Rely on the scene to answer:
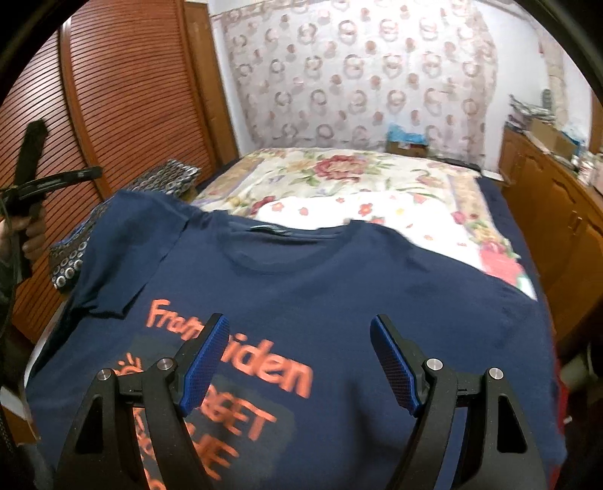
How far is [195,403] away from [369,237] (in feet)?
0.738

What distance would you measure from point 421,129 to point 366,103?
0.488 m

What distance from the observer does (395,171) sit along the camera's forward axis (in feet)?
3.244

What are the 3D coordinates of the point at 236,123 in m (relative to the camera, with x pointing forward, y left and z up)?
(1.955, 0.627, 1.308)

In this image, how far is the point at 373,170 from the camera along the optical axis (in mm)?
1014

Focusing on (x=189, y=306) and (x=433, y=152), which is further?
(x=433, y=152)

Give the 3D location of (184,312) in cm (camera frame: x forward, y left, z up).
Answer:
(22.1, 12.2, -5.7)

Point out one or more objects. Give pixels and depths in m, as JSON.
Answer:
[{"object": "navy T-shirt", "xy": [320, 283], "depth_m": 0.220}, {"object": "slatted wooden wardrobe", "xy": [124, 113], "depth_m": 0.636}]

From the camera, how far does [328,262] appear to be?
23.6 centimetres

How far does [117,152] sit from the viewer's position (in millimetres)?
670

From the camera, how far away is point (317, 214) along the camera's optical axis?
67.7cm

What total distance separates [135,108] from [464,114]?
6.847ft

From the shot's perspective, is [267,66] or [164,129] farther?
[267,66]

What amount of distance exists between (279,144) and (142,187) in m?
1.934

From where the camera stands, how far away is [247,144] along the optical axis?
84.02 inches

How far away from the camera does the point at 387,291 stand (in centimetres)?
19.9

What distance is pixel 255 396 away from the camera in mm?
154
